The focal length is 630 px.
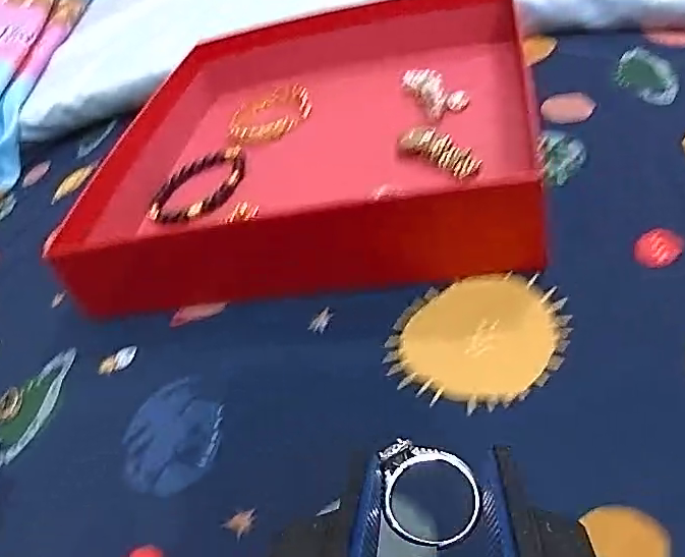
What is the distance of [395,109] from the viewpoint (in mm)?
386

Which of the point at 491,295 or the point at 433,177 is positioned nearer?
the point at 491,295

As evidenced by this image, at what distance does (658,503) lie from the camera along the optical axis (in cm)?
17.1

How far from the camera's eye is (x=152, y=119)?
1.297 ft

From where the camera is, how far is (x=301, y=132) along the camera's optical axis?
396mm

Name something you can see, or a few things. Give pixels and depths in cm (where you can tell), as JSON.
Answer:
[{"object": "tray", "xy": [307, 265], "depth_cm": 27.1}, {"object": "silver ring", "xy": [432, 498]}]

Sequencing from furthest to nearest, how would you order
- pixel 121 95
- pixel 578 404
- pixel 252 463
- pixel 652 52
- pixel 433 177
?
pixel 121 95, pixel 652 52, pixel 433 177, pixel 252 463, pixel 578 404

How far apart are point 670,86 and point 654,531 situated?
278 millimetres

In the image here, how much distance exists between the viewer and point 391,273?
0.267 m

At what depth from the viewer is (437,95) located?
363mm

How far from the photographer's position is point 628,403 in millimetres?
199

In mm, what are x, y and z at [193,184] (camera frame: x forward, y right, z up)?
(389, -95, 59)

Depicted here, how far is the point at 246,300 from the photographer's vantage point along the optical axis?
294 mm

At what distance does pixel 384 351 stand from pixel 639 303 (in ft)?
0.340

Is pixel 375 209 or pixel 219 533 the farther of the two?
pixel 375 209

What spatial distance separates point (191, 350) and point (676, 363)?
0.206 meters

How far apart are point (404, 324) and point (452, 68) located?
0.731ft

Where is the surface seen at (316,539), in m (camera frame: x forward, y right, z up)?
(0.089, -0.005, -0.039)
